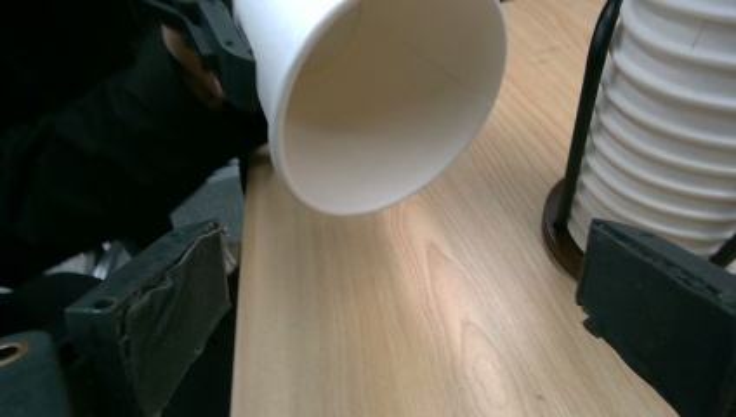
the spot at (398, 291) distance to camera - 9 in
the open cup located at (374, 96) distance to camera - 7 in
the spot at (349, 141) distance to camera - 6 in
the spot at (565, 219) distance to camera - 8 in
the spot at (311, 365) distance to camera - 8 in
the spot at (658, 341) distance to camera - 3 in
